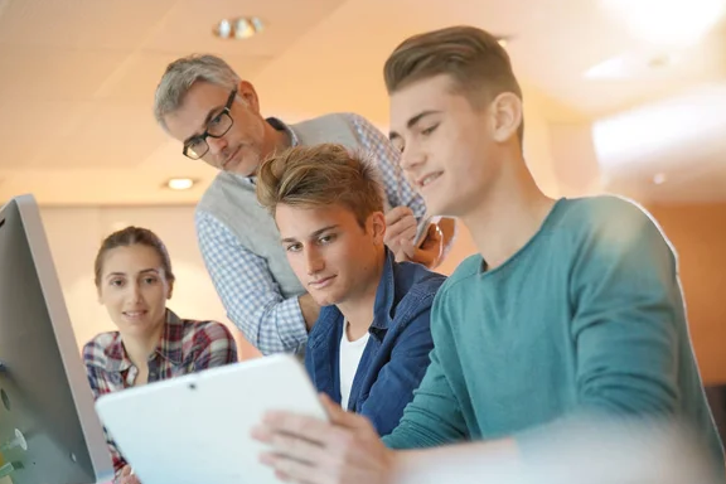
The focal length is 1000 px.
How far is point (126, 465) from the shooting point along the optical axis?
179 cm

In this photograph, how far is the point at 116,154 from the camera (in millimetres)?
2271

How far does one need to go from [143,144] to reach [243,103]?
0.34 m

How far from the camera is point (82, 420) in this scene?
1282mm

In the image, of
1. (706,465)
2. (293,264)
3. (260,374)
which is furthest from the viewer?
(293,264)

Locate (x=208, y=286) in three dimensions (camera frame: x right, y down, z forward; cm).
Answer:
(-31, 9, 201)

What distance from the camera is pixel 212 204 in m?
1.96

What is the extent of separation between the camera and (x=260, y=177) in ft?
5.56

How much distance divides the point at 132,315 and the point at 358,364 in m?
0.64

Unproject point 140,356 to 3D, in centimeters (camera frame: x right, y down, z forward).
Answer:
(-46, 23, 205)

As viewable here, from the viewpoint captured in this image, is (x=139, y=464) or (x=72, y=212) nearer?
(x=139, y=464)

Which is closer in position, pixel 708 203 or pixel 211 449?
pixel 211 449

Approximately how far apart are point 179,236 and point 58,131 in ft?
1.55

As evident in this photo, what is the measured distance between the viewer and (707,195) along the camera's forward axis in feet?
4.46

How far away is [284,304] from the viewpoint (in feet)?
6.03

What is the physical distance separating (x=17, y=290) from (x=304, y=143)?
625 millimetres

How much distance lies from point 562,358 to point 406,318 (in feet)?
1.29

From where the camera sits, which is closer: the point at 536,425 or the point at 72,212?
the point at 536,425

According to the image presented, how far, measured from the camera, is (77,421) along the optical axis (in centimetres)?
129

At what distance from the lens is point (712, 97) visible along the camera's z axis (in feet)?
4.44

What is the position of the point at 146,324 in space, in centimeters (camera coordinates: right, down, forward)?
(-45, 17, 209)

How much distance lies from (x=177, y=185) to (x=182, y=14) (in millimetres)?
360

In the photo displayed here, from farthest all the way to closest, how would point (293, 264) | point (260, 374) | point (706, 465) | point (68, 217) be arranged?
point (68, 217), point (293, 264), point (706, 465), point (260, 374)
